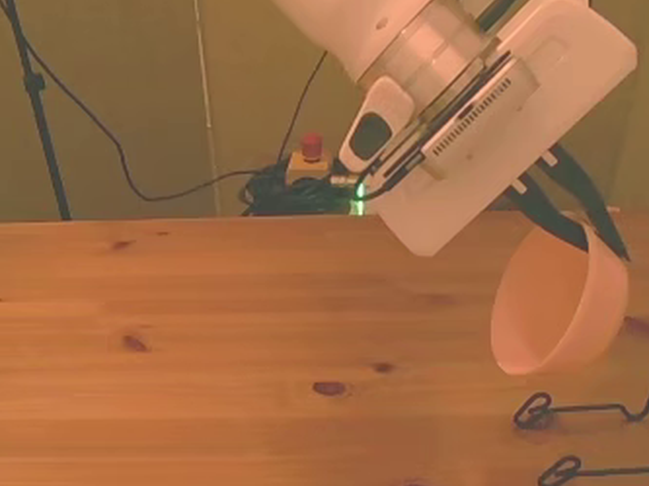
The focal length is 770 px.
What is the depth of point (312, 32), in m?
0.519
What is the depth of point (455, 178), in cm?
53.7
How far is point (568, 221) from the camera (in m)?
0.537
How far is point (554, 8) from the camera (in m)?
0.492
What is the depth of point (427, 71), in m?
0.494
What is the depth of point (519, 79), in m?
0.511
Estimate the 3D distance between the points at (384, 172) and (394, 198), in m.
0.022
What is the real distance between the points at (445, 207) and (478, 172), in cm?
3.3
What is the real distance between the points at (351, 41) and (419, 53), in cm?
4.7
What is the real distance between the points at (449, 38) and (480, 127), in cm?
6.7
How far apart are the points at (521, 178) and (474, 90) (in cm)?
7.3
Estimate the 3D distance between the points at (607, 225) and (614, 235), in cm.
0.9
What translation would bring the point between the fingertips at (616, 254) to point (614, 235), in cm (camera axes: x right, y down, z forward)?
-0.7, -1.3, -1.4
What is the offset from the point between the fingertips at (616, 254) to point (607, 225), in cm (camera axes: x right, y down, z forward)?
-1.3, -2.0, -1.5
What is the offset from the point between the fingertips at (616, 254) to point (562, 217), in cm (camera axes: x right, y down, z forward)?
-4.3, -2.6, -1.1
